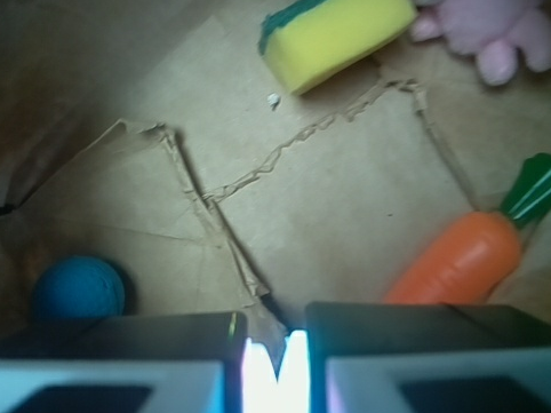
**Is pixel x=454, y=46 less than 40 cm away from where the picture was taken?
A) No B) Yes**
B)

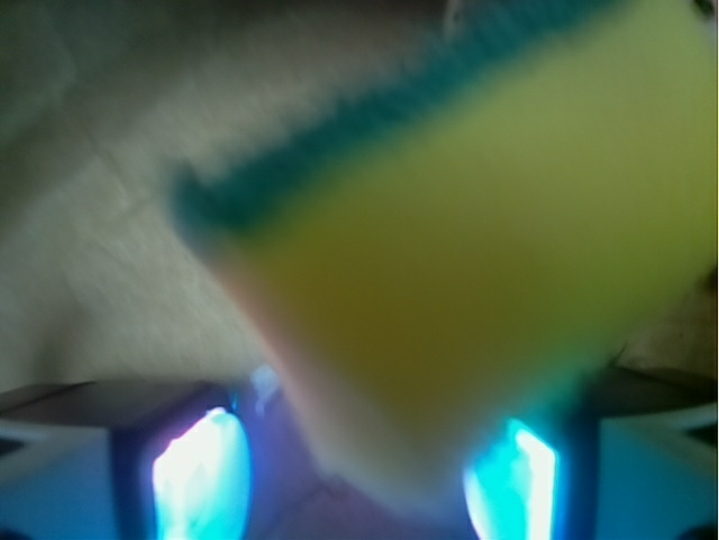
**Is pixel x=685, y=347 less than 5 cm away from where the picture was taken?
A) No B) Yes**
A)

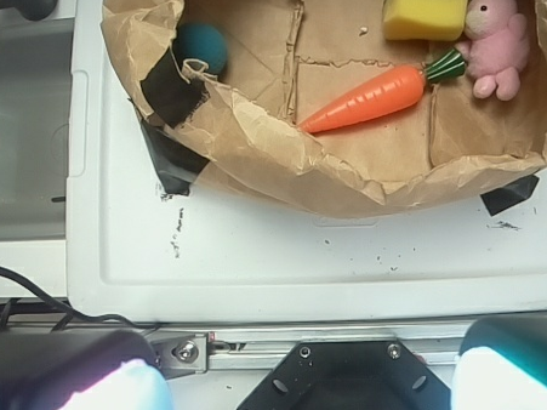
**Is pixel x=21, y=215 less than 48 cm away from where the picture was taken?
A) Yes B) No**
A)

